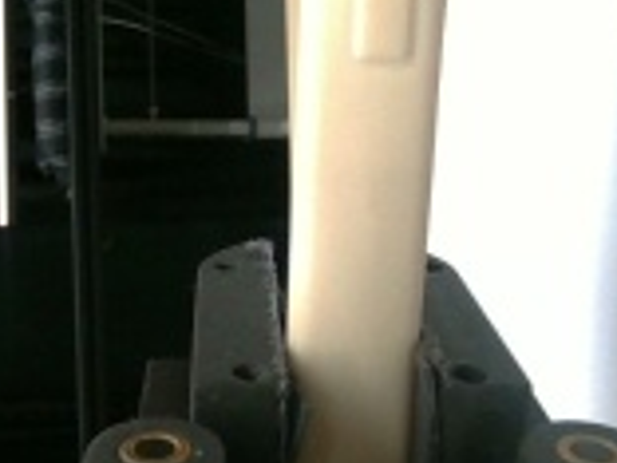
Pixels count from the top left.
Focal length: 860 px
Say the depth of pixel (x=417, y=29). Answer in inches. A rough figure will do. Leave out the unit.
3

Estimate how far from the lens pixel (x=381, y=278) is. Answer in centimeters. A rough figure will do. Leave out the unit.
8

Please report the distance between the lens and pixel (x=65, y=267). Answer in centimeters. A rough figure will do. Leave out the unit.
148

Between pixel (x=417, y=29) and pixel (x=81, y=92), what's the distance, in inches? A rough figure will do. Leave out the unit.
44

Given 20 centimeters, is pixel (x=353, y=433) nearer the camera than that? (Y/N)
Y

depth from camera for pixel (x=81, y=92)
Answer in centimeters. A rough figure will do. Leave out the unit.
115

